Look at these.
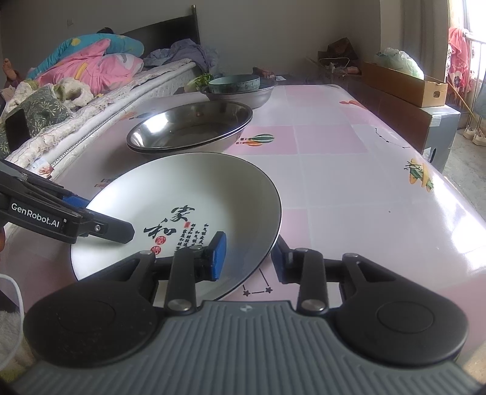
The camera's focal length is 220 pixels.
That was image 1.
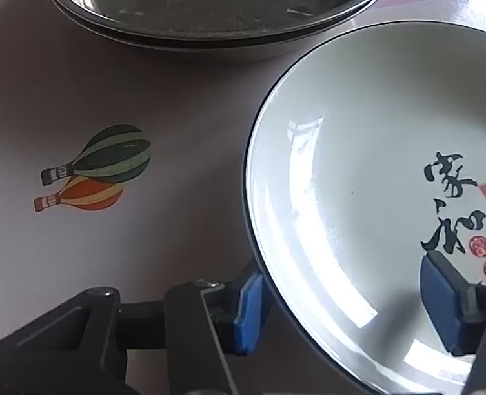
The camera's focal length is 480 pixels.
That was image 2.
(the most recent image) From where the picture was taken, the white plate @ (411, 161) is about 193 mm away.
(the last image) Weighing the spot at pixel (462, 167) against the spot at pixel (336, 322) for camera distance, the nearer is the spot at pixel (336, 322).
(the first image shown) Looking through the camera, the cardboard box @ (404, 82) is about 734 mm away.
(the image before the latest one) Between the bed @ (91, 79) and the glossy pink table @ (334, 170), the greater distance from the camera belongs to the bed.
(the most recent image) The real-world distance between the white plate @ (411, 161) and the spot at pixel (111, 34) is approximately 140 mm.
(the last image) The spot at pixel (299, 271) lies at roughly 156 mm from the camera.
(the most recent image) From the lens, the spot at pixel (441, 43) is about 203 mm away.
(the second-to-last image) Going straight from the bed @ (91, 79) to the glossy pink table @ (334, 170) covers 999 mm.
